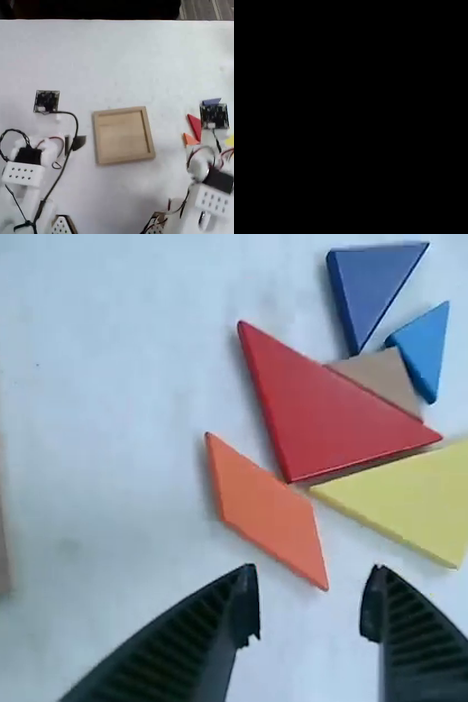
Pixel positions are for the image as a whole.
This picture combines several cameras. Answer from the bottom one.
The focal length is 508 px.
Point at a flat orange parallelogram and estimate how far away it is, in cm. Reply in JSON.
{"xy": [264, 507], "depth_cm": 20.8}
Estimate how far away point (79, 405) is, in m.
0.20
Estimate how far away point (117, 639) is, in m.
0.19
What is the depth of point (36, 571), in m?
0.19
